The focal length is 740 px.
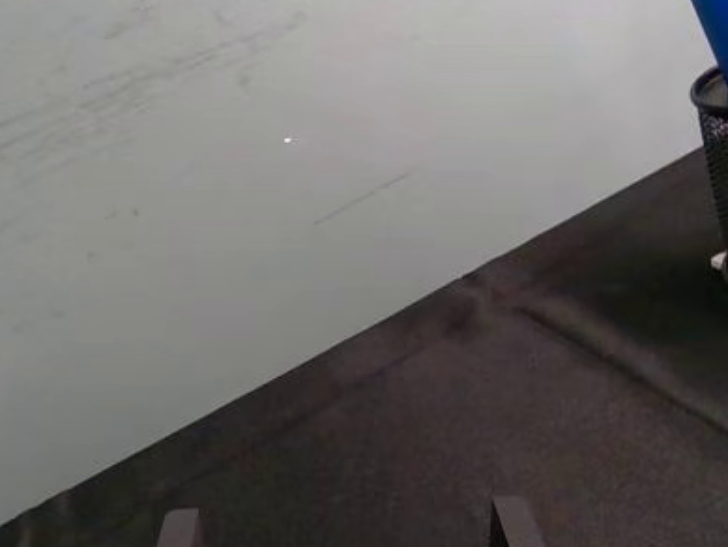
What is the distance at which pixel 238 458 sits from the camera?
386 mm

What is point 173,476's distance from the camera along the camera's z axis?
39.0 centimetres

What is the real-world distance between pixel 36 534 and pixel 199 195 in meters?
0.360

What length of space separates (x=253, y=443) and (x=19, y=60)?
0.393m

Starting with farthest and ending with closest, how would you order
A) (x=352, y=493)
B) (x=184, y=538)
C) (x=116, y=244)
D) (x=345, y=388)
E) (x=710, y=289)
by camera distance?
(x=116, y=244) → (x=345, y=388) → (x=710, y=289) → (x=352, y=493) → (x=184, y=538)

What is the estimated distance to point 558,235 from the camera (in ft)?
1.532

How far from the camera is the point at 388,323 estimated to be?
1.462 feet

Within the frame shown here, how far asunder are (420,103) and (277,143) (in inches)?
5.98

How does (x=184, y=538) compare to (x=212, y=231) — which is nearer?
(x=184, y=538)

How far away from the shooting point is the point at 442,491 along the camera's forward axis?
32.1 cm

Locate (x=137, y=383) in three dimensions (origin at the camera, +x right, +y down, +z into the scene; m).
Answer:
(-0.222, 0.107, 0.714)

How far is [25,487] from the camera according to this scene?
0.702 m

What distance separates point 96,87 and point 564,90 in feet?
1.587

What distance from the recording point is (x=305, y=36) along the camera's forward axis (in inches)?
26.24

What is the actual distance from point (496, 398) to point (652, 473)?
8.3 centimetres

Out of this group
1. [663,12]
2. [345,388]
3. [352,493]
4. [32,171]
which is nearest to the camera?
[352,493]

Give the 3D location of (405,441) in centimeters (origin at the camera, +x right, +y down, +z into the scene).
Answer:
(1.9, 7.9, 35.6)

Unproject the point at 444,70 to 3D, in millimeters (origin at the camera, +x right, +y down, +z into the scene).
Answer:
(80, -203, 733)

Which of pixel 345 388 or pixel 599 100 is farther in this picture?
pixel 599 100

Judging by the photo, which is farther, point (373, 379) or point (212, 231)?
point (212, 231)

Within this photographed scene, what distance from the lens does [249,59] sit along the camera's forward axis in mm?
653

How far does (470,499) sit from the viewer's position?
313 mm

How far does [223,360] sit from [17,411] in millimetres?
198
